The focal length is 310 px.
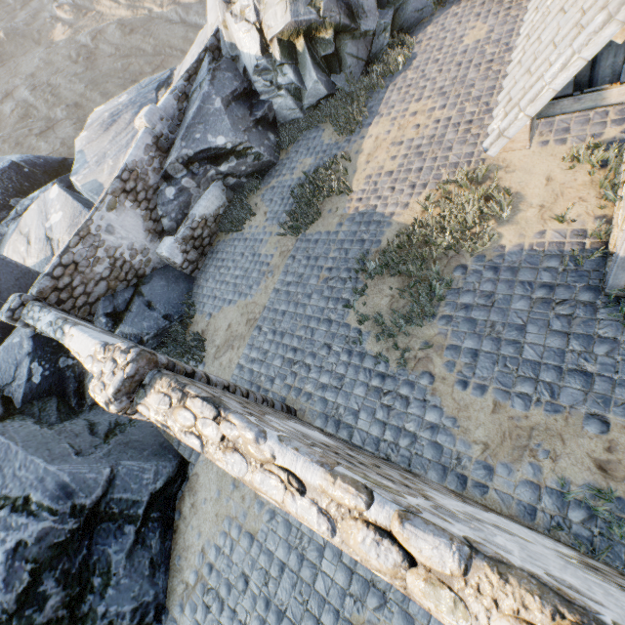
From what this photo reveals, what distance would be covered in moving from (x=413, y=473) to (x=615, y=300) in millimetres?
3546

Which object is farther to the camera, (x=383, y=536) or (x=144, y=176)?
(x=144, y=176)

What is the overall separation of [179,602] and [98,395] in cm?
447

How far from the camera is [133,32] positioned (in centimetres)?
3806

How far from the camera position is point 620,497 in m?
3.36

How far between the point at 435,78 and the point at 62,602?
1315cm

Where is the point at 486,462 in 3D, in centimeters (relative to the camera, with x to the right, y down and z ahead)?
(227, 196, 408)

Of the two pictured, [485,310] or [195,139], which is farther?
[195,139]

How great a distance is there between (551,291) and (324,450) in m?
4.16

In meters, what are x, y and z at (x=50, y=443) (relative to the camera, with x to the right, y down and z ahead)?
(-4.88, 2.44, 5.81)

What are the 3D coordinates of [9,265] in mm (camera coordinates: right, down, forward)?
(-8839, -1381, 9109)

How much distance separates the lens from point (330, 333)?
20.5 feet

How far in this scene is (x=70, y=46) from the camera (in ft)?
130

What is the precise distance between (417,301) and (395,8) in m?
10.3

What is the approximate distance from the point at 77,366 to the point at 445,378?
30.1 ft

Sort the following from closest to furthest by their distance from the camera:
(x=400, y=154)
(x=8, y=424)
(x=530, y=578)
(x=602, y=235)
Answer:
(x=530, y=578)
(x=602, y=235)
(x=8, y=424)
(x=400, y=154)

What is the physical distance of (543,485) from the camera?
146 inches

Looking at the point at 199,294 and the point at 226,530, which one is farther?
the point at 199,294

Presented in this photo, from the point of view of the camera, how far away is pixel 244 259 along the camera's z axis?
8.95 meters

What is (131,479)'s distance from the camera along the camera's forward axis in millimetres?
5812

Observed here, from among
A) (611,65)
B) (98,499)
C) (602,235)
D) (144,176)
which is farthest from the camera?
(144,176)

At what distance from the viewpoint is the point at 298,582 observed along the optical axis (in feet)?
15.0

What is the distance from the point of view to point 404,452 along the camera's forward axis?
4.62 meters
